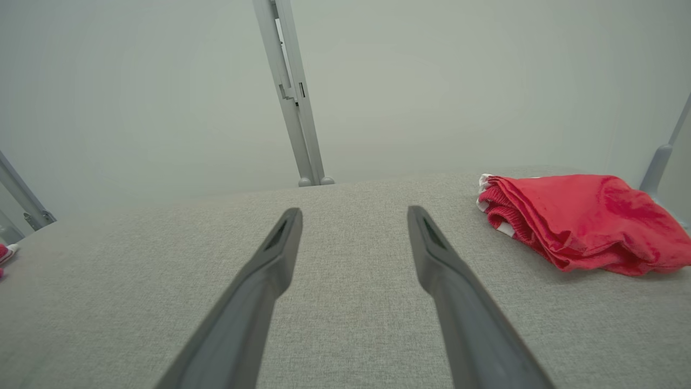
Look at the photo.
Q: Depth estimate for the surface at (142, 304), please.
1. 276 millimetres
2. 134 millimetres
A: 1.
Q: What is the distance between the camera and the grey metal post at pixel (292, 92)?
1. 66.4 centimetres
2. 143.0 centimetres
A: 1.
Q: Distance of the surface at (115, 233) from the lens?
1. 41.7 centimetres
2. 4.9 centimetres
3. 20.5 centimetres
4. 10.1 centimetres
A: 1.
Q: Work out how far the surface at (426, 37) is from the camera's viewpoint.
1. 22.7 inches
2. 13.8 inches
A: 1.
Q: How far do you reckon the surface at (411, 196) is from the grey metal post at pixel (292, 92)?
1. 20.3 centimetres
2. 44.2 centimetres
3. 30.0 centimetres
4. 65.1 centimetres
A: 2.
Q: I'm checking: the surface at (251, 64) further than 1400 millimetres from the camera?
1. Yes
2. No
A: 2.
